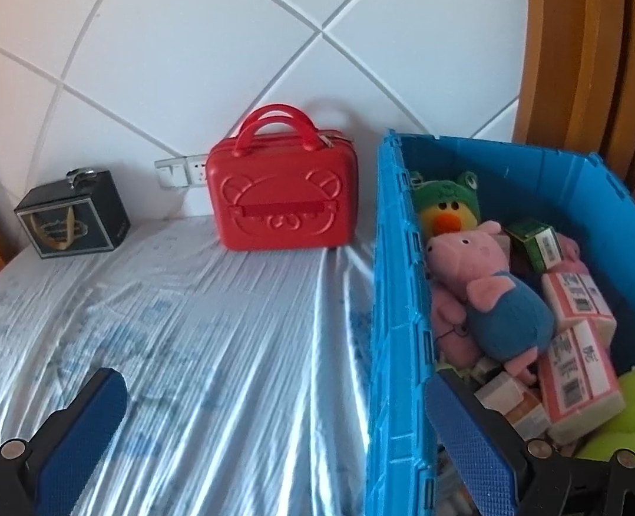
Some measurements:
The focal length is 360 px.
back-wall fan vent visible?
No.

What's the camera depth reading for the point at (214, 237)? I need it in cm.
83.8

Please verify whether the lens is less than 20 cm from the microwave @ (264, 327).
Microwave not found.

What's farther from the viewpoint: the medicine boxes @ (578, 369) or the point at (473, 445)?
medicine boxes @ (578, 369)

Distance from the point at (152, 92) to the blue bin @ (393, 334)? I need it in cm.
70.3

